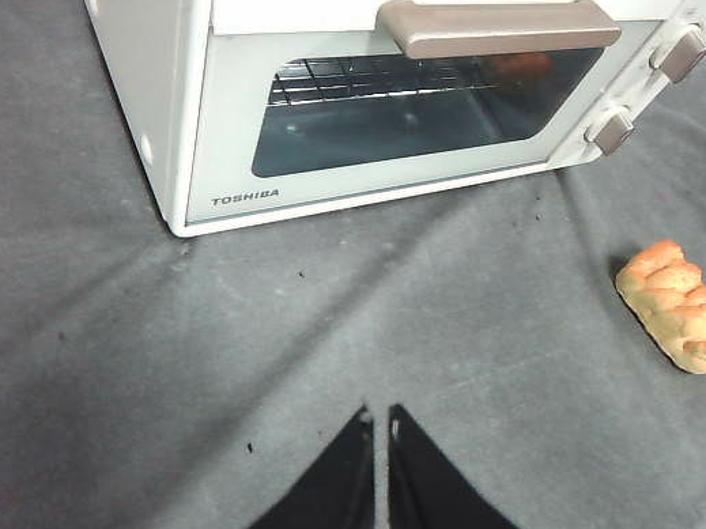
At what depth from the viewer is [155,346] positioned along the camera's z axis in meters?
0.359

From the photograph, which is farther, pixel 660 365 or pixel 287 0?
pixel 660 365

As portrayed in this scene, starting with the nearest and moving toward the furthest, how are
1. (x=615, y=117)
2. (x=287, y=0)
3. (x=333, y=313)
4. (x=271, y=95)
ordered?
(x=287, y=0), (x=271, y=95), (x=333, y=313), (x=615, y=117)

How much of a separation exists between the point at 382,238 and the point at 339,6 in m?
0.210

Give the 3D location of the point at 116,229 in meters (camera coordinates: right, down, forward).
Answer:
(-0.147, -0.022, 0.393)

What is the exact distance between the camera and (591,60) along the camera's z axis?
39.6 centimetres

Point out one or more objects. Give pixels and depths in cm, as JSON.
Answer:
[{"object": "bench", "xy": [101, 359], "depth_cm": 34.6}]

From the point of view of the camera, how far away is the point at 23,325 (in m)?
0.344

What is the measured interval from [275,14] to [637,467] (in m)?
0.365

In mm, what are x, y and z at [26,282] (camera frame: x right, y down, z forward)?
(-183, 10, 358)

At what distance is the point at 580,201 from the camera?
542 mm

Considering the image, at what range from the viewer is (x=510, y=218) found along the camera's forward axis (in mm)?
505

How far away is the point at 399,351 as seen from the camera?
1.328ft

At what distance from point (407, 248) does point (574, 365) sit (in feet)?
0.489

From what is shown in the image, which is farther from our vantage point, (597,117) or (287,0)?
(597,117)

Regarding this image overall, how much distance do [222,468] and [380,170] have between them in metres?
0.205

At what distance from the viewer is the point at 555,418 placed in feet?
1.357

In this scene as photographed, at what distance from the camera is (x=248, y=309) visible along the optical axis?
389 millimetres
